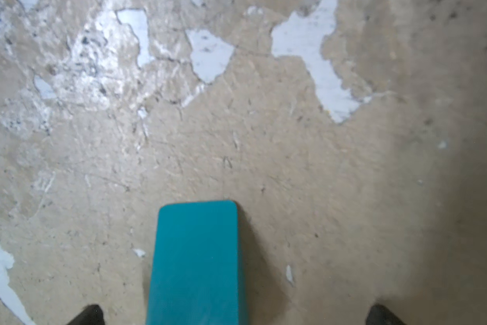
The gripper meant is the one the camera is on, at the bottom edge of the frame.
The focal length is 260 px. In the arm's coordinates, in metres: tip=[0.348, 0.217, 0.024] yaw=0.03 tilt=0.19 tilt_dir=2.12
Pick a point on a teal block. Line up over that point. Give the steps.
Teal block: pixel (197, 311)
Where the gripper would land: (235, 293)
Error right in the image: about -0.010 m
Error up in the image: about 0.011 m, after correcting for the viewing angle (in raw pixels, the point is below the landing spot)
Image right, in the arm's axes = (cos(yaw), sin(yaw)) = (cos(0.03), sin(0.03)) = (1.000, 0.030)
Image up, in the arm's axes = (-sin(yaw), cos(yaw)) = (-0.030, 1.000)
Move = error right * image right + error up * image up = -0.010 * (1.000, 0.030) + 0.011 * (-0.030, 1.000) = (-0.010, 0.011) m
Target = tip + move = (0.348, 0.217) + (-0.010, 0.011) = (0.338, 0.228) m
Distance to move = sqrt((-0.010)^2 + 0.011^2) = 0.015 m
Lined up before moving (within 0.02 m)? 0.015 < 0.02, so yes
